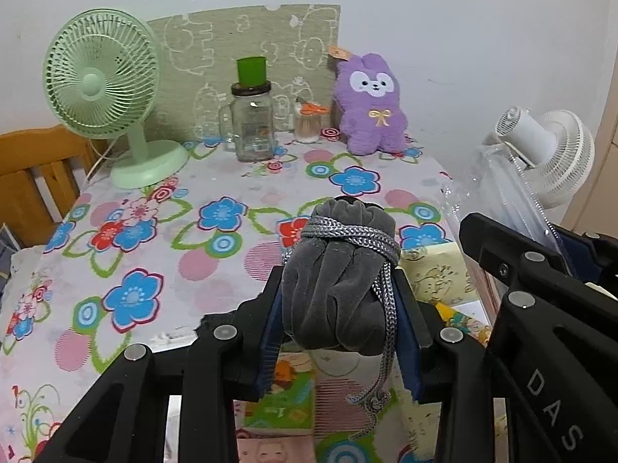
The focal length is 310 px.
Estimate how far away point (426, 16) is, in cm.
59.6
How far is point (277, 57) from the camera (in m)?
0.588
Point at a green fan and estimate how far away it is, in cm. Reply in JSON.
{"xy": [103, 62], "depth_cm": 31.1}
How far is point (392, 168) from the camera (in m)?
0.546
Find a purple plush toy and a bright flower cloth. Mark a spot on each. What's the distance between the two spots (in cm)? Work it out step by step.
Purple plush toy: at (366, 86), depth ≈ 56.7 cm
Bright flower cloth: at (136, 264), depth ≈ 32.8 cm
Offset across the image ≈ 43.5 cm
Depth offset = 56.7 - 32.8 = 23.9 cm
Distance = sqrt(offset across the image^2 + depth offset^2) = sqrt(43.5^2 + 23.9^2) = 49.6 cm
